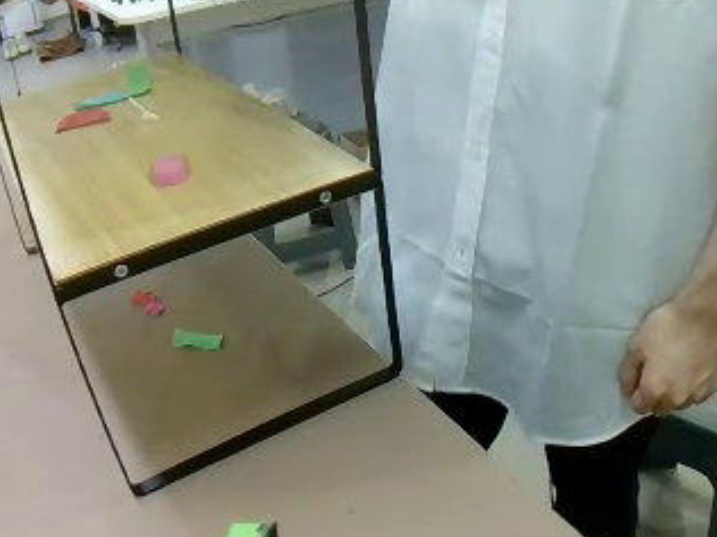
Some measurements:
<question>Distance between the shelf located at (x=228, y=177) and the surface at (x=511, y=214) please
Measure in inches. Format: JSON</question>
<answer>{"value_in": 9.1}</answer>
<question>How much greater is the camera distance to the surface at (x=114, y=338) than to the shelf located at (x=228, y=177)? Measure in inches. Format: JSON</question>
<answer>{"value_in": 5.7}</answer>
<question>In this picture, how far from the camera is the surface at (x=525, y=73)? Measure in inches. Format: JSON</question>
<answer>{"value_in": 22.7}</answer>
